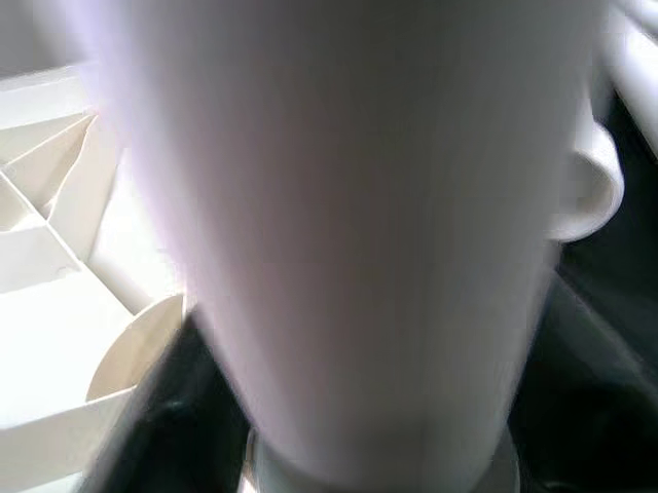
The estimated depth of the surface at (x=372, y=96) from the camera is 45 mm.
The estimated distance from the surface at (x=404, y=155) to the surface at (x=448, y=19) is 15 mm.
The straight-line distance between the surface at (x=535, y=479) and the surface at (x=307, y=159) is 58 mm.
